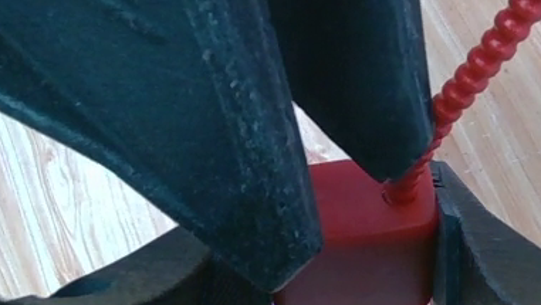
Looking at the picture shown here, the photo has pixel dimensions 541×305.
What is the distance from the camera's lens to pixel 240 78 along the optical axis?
65mm

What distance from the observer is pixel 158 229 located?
1.112ft

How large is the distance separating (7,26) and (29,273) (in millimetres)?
293

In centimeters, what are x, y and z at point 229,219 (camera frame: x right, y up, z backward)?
(-0.5, -0.8, -8.0)

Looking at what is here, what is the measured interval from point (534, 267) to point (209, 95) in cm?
4.9

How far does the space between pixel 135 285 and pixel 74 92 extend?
2.5 centimetres

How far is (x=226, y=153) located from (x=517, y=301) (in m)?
0.036

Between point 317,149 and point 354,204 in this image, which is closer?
point 354,204

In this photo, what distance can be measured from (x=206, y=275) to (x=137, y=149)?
2.0 cm

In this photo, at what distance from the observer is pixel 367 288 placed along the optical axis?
119 mm

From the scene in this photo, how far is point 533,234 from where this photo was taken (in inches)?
11.62

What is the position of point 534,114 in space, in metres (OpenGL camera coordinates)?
(0.138, 0.019, -0.302)

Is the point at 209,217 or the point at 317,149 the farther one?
the point at 317,149

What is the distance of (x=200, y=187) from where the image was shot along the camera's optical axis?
0.079 meters

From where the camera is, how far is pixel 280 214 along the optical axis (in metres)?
0.075

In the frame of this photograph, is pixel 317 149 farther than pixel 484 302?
Yes

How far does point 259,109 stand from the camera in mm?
67

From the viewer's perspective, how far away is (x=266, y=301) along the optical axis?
0.120 metres

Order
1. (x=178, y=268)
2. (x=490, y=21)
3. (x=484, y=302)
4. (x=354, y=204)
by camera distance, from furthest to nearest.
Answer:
(x=490, y=21) → (x=354, y=204) → (x=178, y=268) → (x=484, y=302)

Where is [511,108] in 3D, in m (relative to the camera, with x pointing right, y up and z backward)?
(0.127, 0.023, -0.305)

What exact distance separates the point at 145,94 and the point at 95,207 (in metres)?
0.284

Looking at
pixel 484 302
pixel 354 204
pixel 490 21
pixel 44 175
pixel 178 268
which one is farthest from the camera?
pixel 44 175

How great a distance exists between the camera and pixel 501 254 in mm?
86
